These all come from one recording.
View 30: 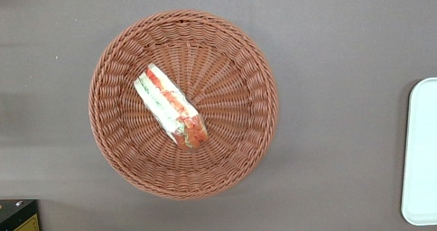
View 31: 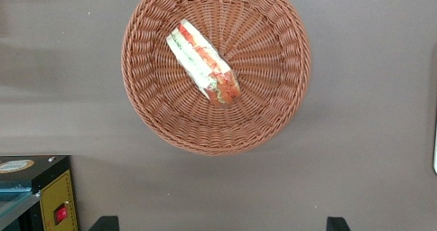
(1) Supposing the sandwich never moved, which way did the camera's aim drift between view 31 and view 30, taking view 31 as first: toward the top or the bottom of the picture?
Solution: The top
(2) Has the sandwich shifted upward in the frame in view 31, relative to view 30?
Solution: Yes
